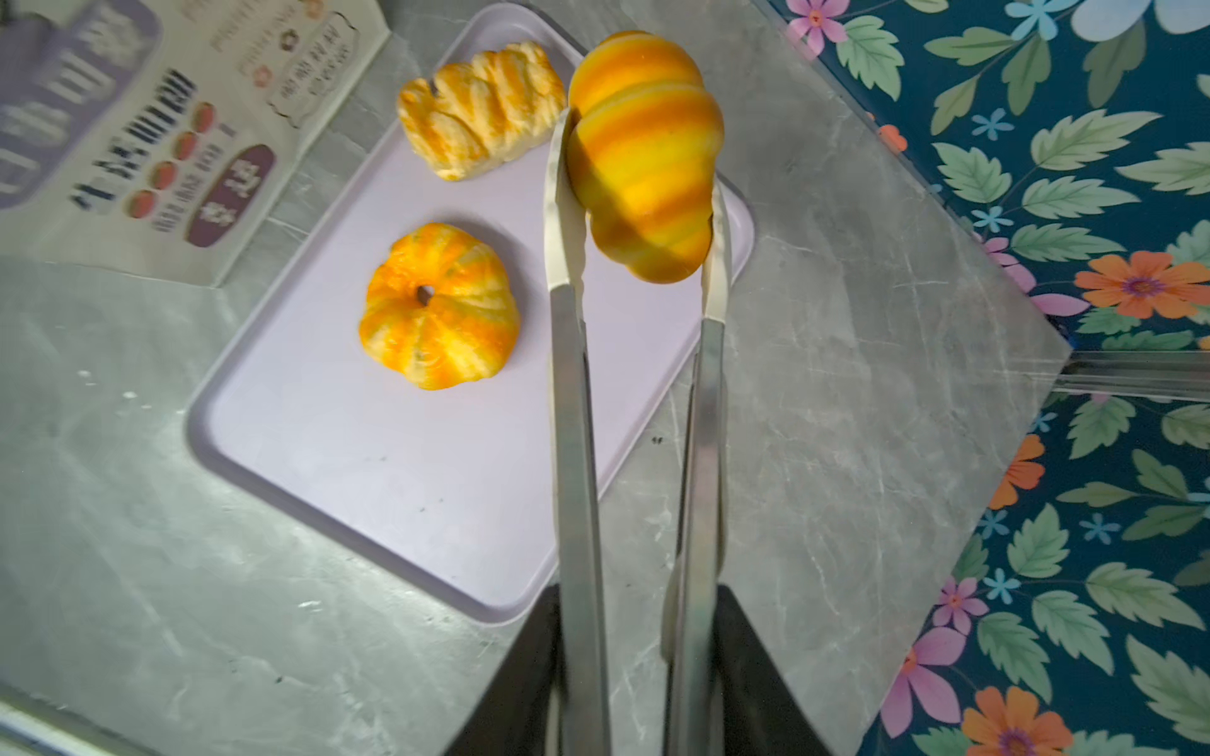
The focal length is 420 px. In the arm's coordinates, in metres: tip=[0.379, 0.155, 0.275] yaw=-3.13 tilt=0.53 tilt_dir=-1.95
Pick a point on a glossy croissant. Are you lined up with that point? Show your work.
Glossy croissant: at (645, 143)
Spot straight below the gripper: (628, 607)
Error right in the picture ≈ 0.013 m
Error up in the picture ≈ 0.118 m
Picture right, in the arm's axes = (cos(yaw), sin(yaw)) = (cos(-3.13), sin(-3.13)) = (-1.000, -0.012)
Picture up, in the arm's axes = (-sin(yaw), cos(yaw)) = (0.012, -1.000)
Move = error right * picture right + error up * picture up = 0.013 * (-1.000, -0.012) + 0.118 * (0.012, -1.000) = (-0.012, -0.118) m
Goal = tip + move = (0.379, 0.155) + (-0.012, -0.118) = (0.367, 0.037) m
Distance to move = sqrt((-0.012)^2 + (-0.118)^2) = 0.119 m
Lined up (within 0.02 m)? 0.119 >= 0.02, so no
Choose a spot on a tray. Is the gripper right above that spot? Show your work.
Tray: at (409, 470)
Spot straight below the gripper: (628, 607)
Error right in the picture ≈ -0.112 m
Error up in the picture ≈ -0.019 m, ignoring height (the point only appears above the landing spot because of the viewpoint)
Picture right, in the arm's axes = (cos(yaw), sin(yaw)) = (cos(-3.13), sin(-3.13)) = (-1.000, -0.012)
Picture up, in the arm's axes = (-sin(yaw), cos(yaw)) = (0.012, -1.000)
Move = error right * picture right + error up * picture up = -0.112 * (-1.000, -0.012) + (-0.019) * (0.012, -1.000) = (0.112, 0.020) m
Goal = tip + move = (0.379, 0.155) + (0.112, 0.020) = (0.491, 0.175) m
Distance to move = sqrt(0.112^2 + 0.020^2) = 0.114 m
Lined up (within 0.02 m)? 0.114 >= 0.02, so no
